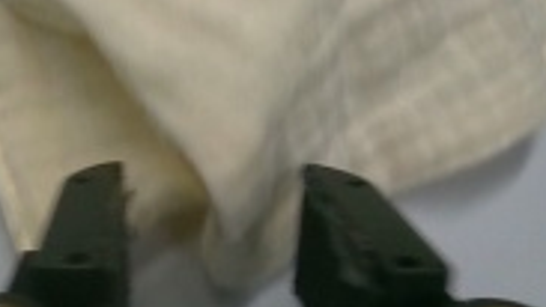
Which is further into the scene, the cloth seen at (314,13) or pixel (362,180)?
The cloth seen at (314,13)
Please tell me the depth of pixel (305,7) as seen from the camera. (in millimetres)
130 millimetres
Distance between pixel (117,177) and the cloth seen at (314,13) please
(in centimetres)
5.7 centimetres
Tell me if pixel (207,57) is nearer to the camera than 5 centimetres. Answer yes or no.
No
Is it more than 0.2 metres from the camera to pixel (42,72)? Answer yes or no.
No
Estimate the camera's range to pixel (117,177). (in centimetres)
9.5 centimetres
